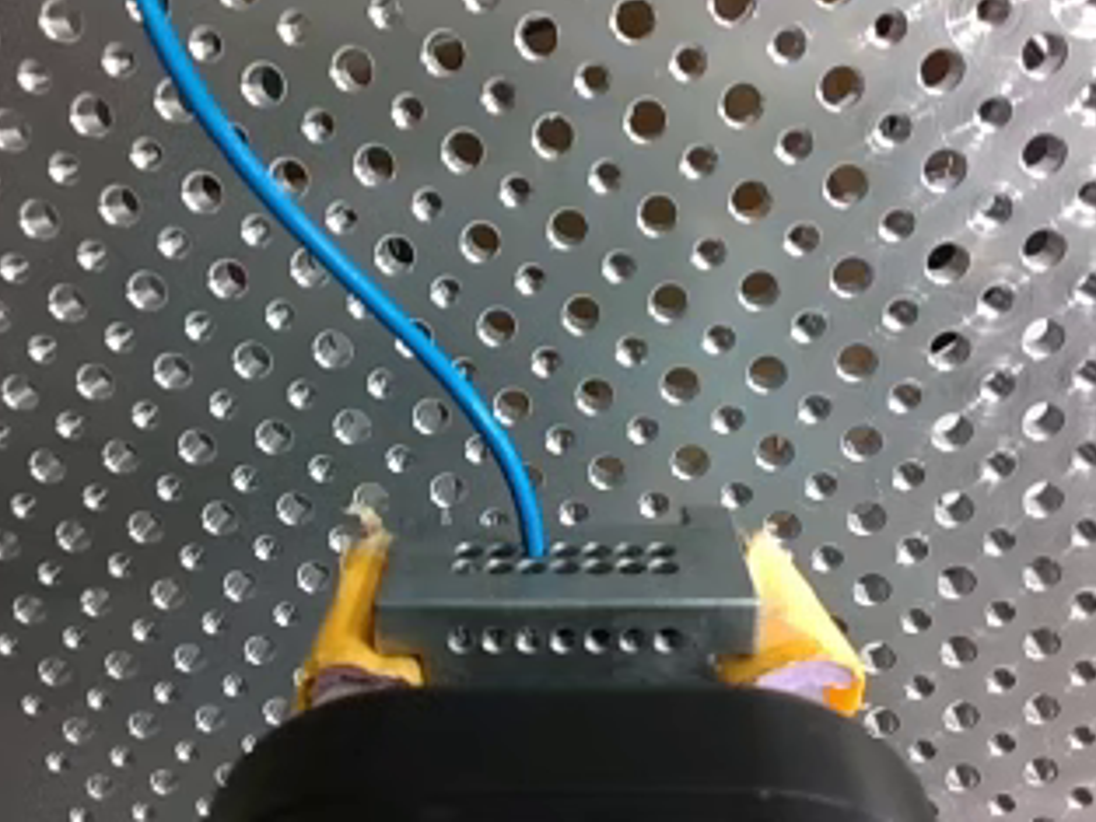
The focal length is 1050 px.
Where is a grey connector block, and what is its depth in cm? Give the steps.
Position in the image: (611, 613)
Endpoints: (375, 630), (751, 589)
Apparent size = √((751 - 375)² + (630 - 589)²) = 378 px
Physical size ≈ 4.2 cm
Depth = focal length · physical size / apparent size = 1050 · 4.2 / 378 = 11.7 cm
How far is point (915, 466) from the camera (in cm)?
25.2
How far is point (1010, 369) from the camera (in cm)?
23.9
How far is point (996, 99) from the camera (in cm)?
22.0
